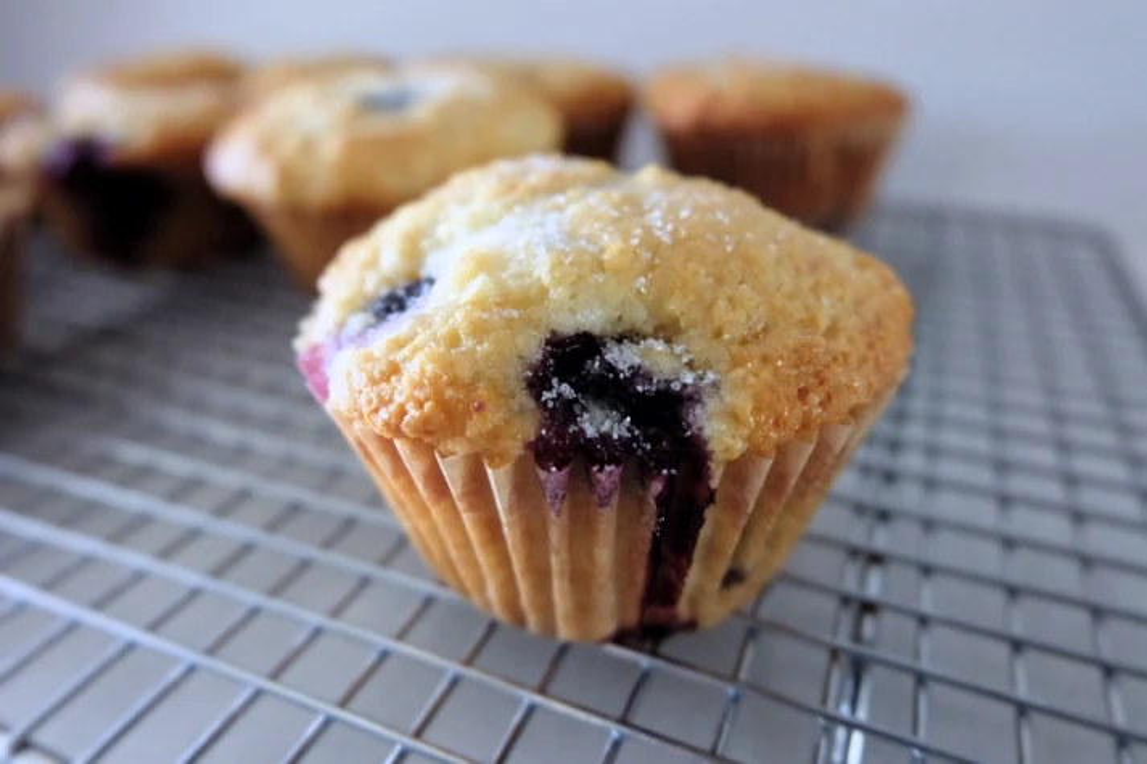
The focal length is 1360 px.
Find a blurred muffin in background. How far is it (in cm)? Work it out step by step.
Location: (365, 150)
Endpoints: (221, 192), (546, 102)
Size in pixels = sqrt((546 - 221)^2 + (192 - 102)^2) = 337 px
True size ≈ 6.6 cm
Depth = focal length * true size / size in pixels = 1360 * 6.6 / 337 = 26.6 cm
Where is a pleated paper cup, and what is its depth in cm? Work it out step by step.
Location: (600, 539)
Endpoints: (407, 529), (803, 529)
Size in pixels = 803 - 407 = 396 px
True size ≈ 5.2 cm
Depth = focal length * true size / size in pixels = 1360 * 5.2 / 396 = 17.9 cm
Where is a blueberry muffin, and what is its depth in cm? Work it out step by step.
Location: (600, 385)
Endpoints: (301, 365), (880, 404)
Size in pixels = sqrt((880 - 301)^2 + (404 - 365)^2) = 580 px
True size ≈ 7.3 cm
Depth = focal length * true size / size in pixels = 1360 * 7.3 / 580 = 17.1 cm
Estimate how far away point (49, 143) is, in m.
0.29
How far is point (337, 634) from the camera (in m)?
0.19
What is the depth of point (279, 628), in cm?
19.3
